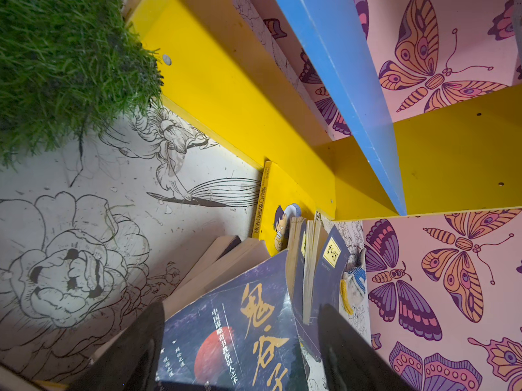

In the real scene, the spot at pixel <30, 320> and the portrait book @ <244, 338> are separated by 14.5 cm, point to point.
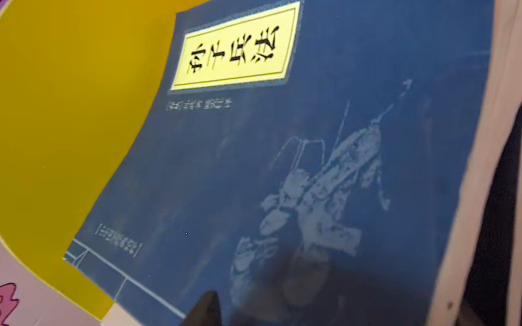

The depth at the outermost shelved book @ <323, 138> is 11.9 cm.
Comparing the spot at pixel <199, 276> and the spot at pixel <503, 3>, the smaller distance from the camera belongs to the spot at pixel <503, 3>.
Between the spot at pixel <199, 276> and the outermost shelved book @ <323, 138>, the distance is 5.6 cm.
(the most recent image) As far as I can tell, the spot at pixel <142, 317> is 15.2 cm from the camera.
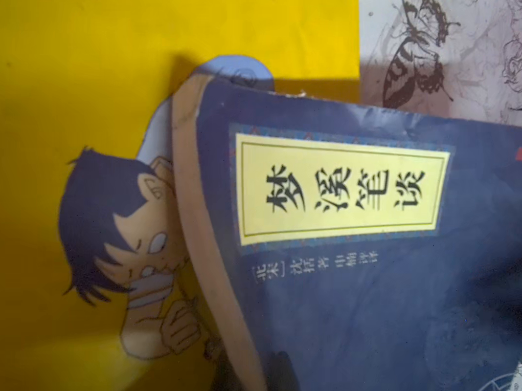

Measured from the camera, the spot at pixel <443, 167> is 13.5 cm away.
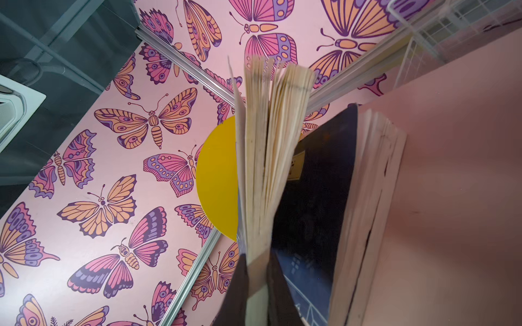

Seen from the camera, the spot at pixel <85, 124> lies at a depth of 58.6 cm.
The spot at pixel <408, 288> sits 9.0 cm from the camera.
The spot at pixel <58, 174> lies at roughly 56.3 cm from the camera.
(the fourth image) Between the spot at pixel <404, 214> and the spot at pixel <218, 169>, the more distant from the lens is the spot at pixel <218, 169>.
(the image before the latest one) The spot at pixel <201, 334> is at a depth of 10.2 cm.
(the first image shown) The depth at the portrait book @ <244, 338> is 18.6 cm.
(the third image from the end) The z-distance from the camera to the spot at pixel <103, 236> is 20.2 cm.
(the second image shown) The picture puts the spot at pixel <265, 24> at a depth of 16.4 cm.
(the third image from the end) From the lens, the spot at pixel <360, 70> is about 11.6 cm away.
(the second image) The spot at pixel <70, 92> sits 20.9 cm from the camera.
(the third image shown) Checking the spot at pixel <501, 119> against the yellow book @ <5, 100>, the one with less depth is the yellow book @ <5, 100>.
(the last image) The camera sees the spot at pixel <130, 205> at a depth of 60.3 cm.
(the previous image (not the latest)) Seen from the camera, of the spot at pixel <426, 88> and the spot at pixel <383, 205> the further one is the spot at pixel <426, 88>.
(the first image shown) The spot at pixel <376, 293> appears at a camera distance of 73.1 cm.
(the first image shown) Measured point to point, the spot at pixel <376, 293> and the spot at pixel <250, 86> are 70.9 cm apart.
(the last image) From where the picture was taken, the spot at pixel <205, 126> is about 67.3 cm away.
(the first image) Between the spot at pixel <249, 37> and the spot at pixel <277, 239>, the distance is 28.8 cm.
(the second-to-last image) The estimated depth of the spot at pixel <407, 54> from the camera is 17.7 cm.
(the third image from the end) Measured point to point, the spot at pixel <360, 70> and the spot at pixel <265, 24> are 6.3 cm apart.
